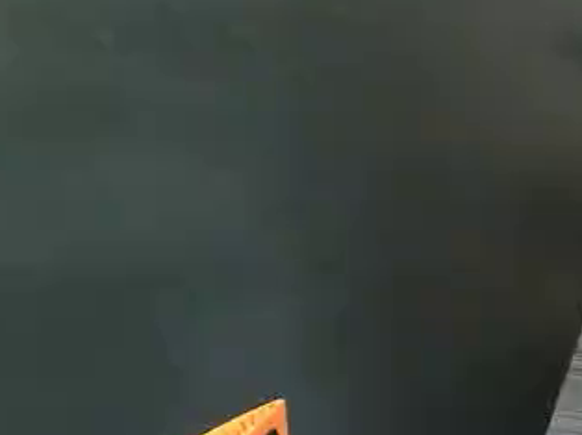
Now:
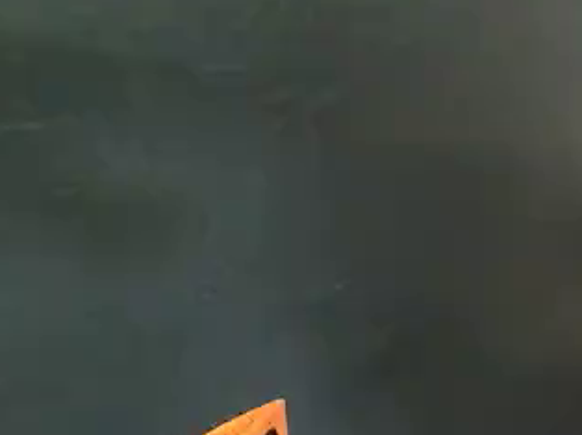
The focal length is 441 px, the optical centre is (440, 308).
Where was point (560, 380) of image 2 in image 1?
[529, 323]
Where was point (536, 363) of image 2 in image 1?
[504, 302]
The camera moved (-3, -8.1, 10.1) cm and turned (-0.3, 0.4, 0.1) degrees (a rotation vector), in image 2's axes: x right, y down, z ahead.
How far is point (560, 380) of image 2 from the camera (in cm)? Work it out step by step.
In image 1: (529, 323)
Lens distortion: small
With the camera's turn undone = (529, 323) rotated by (0.3, -0.4, -0.1) degrees = (526, 321)
Parallax in y = 321 - 380 = -59 px
Pixels from centre = 321 - 308 = 13 px
Depth = (focal length × move down - pixels from centre × move ahead) / parallax = (441 × (-8.1) - 13 × 10.1) / (-59) = (-3572.1 - 131.3) / (-59) = -3703.4 / (-59) = 62.8 cm
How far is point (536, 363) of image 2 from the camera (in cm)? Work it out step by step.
In image 1: (504, 302)
Lens distortion: small
With the camera's turn undone = (504, 302) rotated by (0.3, -0.4, -0.1) degrees = (501, 300)
Parallax in y = 300 - 363 = -63 px
Pixels from centre = 300 - 308 = -8 px
Depth = (focal length × move down - pixels from centre × move ahead) / parallax = (441 × (-8.1) - (-8) × 10.1) / (-63) = (-3572.1 - (-80.8)) / (-63) = -3491.3 / (-63) = 55.4 cm
